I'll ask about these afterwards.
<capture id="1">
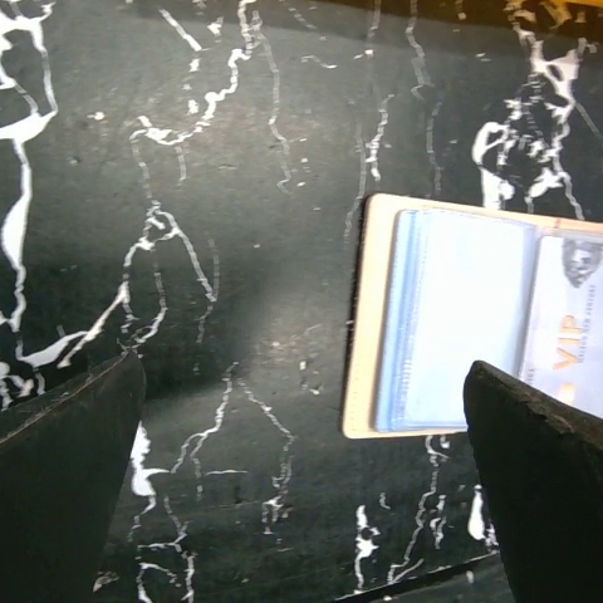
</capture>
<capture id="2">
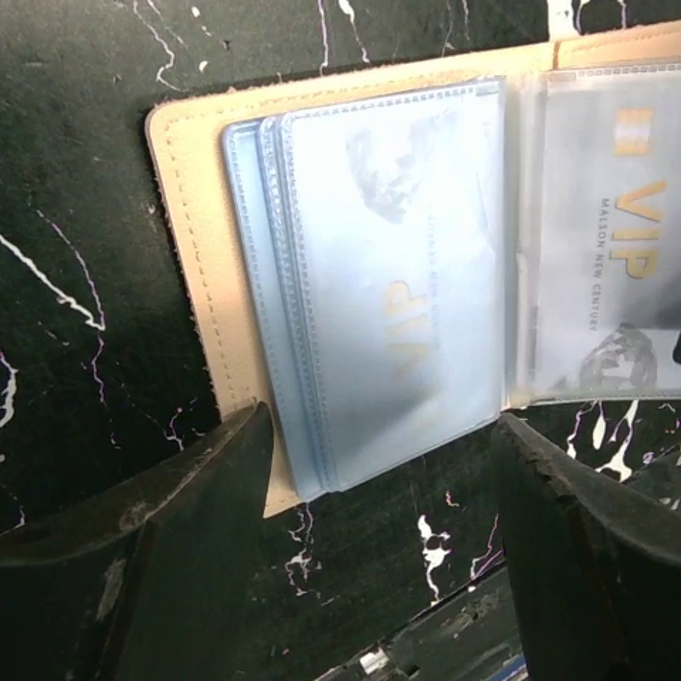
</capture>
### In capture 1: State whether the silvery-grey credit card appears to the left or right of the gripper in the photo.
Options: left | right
right

